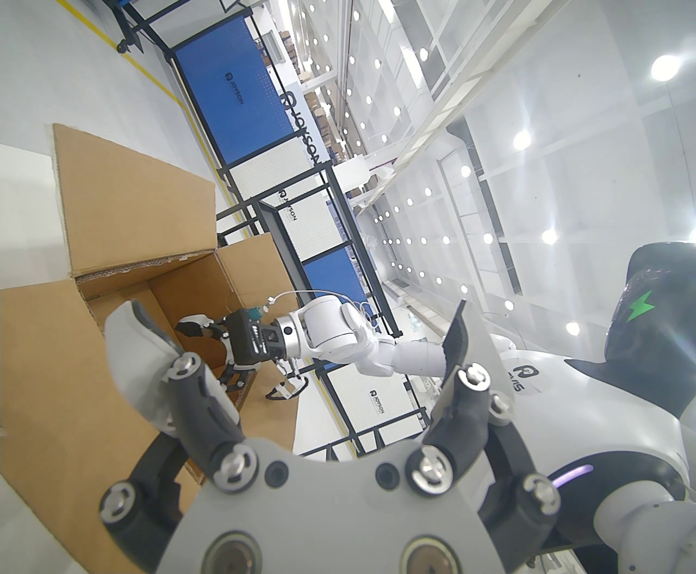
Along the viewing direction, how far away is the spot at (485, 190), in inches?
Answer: 193.2 inches
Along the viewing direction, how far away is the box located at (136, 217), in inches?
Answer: 11.1 inches
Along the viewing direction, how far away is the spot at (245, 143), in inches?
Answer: 118.8 inches
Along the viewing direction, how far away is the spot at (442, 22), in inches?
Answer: 146.3 inches
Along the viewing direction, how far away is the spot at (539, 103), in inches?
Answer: 143.8 inches
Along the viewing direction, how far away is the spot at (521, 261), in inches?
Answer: 186.5 inches
